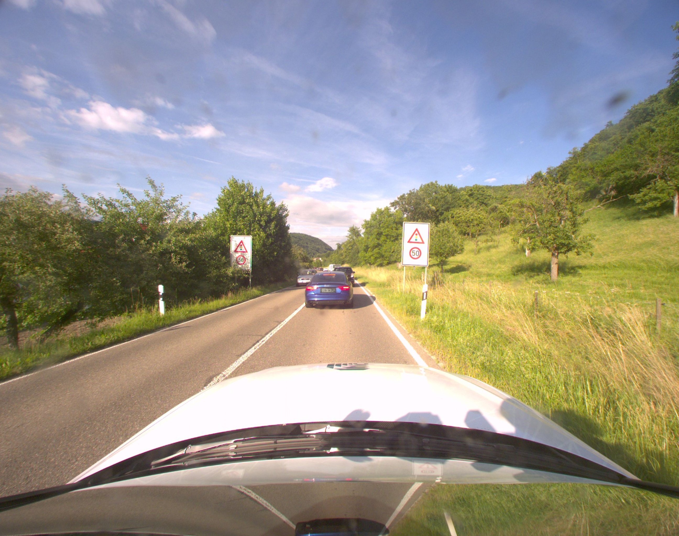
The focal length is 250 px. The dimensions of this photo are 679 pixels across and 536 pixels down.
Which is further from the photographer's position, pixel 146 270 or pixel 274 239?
pixel 274 239

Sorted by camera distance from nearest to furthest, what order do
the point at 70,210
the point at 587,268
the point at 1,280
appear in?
the point at 1,280, the point at 70,210, the point at 587,268

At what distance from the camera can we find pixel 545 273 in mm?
16136

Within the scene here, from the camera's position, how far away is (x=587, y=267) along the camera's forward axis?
584 inches

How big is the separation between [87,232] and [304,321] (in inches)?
353

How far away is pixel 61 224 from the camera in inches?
306

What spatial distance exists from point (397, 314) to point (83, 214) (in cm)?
1127

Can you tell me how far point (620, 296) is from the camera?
9.25 metres

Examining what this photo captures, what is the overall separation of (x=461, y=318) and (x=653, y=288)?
29.6 feet

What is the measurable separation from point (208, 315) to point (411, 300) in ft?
23.7

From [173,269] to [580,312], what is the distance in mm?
13722

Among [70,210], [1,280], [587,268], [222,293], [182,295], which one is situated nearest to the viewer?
[1,280]

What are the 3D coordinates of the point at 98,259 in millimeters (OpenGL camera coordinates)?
(-9411, 277, -9709)

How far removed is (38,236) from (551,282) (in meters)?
20.9

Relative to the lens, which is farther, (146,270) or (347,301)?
(146,270)

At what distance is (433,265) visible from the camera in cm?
3440

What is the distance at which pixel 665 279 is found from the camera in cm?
1015

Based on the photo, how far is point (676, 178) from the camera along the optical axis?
76.1 feet

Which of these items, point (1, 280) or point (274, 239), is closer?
point (1, 280)

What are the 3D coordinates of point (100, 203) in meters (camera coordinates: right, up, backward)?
(-11.24, 2.87, -11.74)

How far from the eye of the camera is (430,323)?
630 cm

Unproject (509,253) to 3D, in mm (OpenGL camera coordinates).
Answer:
(18285, 1461, -28129)

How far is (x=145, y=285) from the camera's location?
9291 mm
